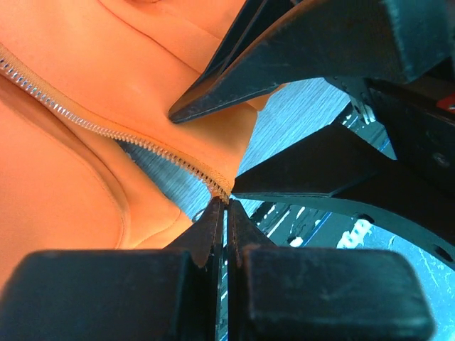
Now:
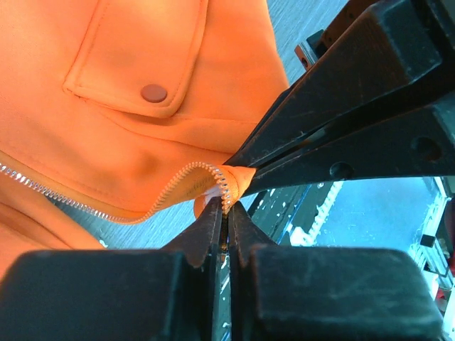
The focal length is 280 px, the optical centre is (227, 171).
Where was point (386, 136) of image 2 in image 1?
moved
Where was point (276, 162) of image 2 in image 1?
moved
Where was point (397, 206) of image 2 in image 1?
out of view
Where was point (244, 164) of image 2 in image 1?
moved
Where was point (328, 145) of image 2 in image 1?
moved
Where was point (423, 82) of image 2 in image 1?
moved
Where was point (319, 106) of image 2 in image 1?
moved
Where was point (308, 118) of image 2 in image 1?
moved
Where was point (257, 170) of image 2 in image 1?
moved
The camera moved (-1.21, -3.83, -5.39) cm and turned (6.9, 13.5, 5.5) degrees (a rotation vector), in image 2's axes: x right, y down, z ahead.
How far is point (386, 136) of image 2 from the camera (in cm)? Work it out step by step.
Same point in image 1: it moved, so can't triangulate
Depth: about 8.7 cm
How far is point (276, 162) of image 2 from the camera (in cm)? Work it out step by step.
Same point in image 1: it moved, so can't triangulate
Depth: about 12.7 cm
